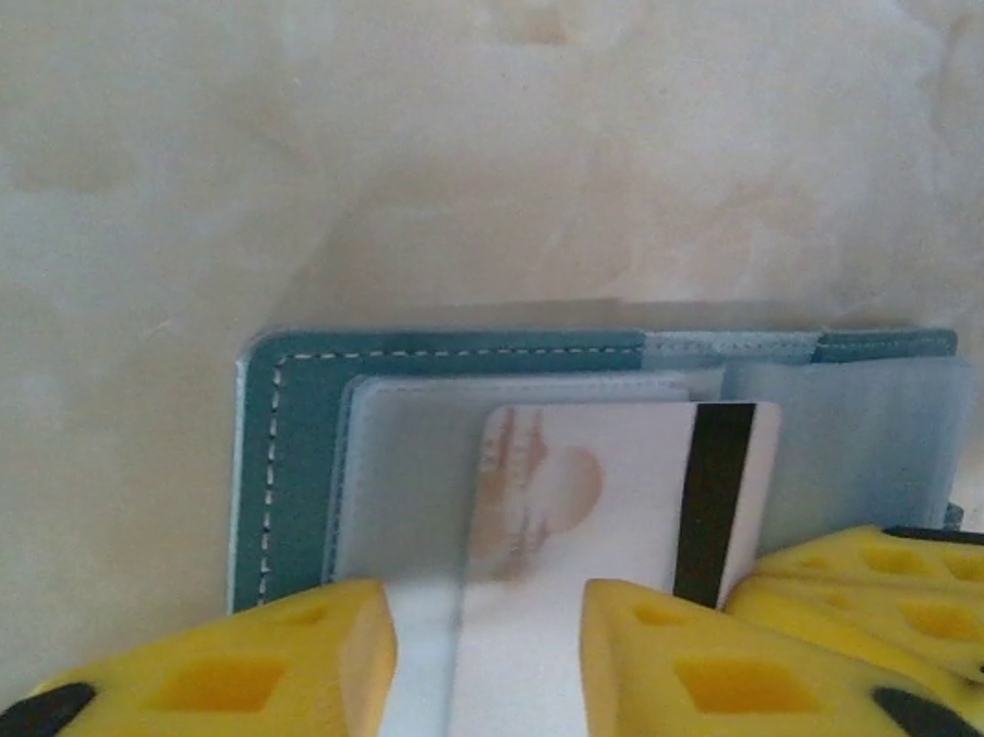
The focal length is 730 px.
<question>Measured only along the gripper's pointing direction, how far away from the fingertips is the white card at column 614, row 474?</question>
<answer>about 1.7 centimetres</answer>
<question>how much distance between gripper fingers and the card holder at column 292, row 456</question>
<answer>about 3.2 centimetres</answer>
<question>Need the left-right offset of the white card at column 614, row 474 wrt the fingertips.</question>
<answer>right by 1.9 centimetres</answer>
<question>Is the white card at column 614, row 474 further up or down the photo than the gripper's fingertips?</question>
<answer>up</answer>
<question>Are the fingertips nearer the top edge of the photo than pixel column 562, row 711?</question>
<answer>yes</answer>
